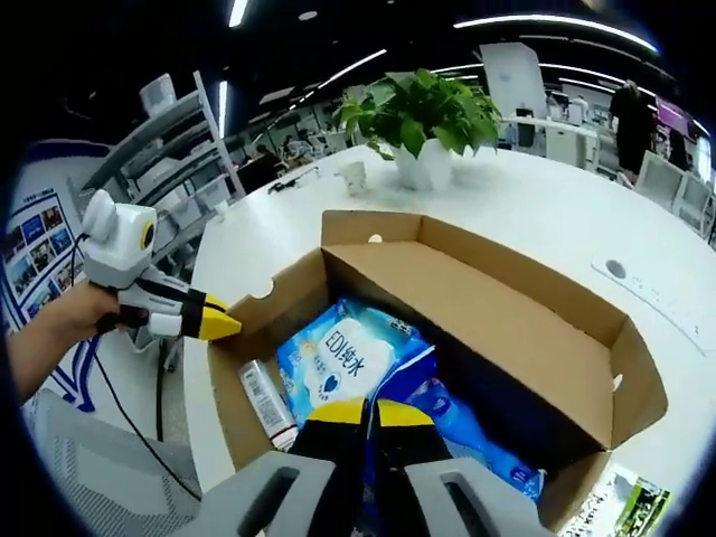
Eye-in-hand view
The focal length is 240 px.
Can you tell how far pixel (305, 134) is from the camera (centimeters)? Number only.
504.0
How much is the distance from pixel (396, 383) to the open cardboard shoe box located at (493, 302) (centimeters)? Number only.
11.3
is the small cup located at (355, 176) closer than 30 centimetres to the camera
No
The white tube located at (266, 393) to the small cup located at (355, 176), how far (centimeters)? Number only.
56.1
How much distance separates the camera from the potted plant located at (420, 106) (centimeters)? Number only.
35.4
